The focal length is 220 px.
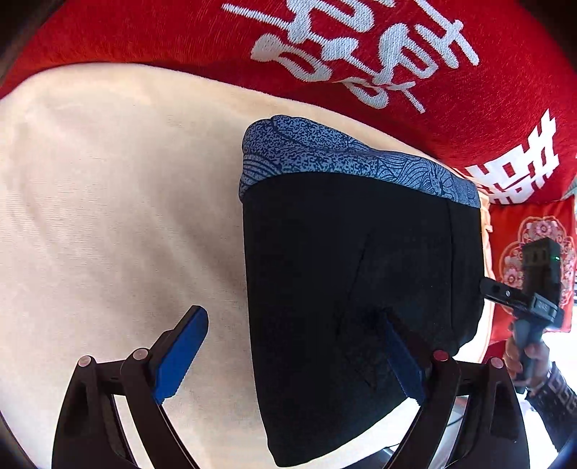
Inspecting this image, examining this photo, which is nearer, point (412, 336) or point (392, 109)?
point (412, 336)

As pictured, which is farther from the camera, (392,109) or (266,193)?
(392,109)

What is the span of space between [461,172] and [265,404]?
1.386 ft

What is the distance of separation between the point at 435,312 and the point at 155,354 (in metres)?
0.180

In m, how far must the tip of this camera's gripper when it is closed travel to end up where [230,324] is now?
0.055

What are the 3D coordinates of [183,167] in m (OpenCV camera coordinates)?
(-0.079, -0.058, 0.143)

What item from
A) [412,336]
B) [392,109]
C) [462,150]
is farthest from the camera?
[462,150]

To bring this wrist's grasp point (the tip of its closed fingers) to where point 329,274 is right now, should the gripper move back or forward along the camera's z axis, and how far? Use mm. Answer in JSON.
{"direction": "back", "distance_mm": 31}

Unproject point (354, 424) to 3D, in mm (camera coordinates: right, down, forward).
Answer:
(35, 99, 91)

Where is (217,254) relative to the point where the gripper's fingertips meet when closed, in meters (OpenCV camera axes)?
(-0.052, -0.029, 0.024)

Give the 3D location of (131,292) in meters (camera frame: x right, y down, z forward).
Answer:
(-0.108, 0.031, 0.121)

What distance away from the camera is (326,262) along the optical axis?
0.329 feet

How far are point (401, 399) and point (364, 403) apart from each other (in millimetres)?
42

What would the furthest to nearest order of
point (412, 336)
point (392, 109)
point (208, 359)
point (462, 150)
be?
point (462, 150)
point (392, 109)
point (208, 359)
point (412, 336)

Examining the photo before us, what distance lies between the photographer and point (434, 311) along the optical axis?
0.141m

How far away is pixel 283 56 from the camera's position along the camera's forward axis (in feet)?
0.398

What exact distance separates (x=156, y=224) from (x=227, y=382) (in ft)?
0.427

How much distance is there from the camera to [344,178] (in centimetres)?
10.8

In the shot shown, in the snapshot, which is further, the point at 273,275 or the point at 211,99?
the point at 211,99

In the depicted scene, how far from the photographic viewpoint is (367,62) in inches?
4.64

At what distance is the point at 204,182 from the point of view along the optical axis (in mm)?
151

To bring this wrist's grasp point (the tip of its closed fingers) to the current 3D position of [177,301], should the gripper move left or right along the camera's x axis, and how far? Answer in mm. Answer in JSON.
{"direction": "left", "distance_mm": 78}

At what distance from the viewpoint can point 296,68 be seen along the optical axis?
0.133 meters

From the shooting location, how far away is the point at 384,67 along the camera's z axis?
12.0cm

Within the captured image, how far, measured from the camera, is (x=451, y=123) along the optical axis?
174mm

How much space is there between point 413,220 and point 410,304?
55mm
